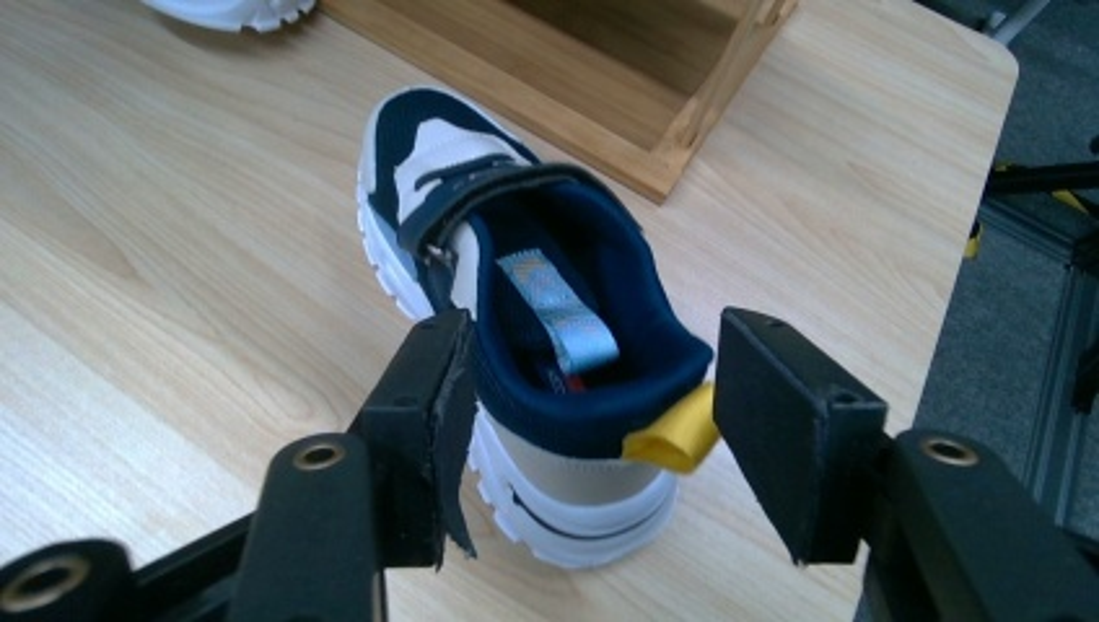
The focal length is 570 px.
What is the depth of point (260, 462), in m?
0.225
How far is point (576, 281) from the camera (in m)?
0.220
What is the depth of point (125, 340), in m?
0.239
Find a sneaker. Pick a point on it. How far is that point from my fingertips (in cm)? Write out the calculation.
Where the fingertips would meet: pixel (593, 343), depth ~ 11.2 cm
Sneaker: pixel (574, 296), depth ~ 21.1 cm
Ahead = object depth - fingertip depth = 21.1 - 11.2 = 9.9 cm
Right of the fingertips ~ 0.1 cm
Down from the fingertips ~ -1.2 cm
Distance = sqrt(ahead**2 + right**2 + down**2) = sqrt(9.9**2 + 0.1**2 + (-1.2)**2) = 10.0 cm
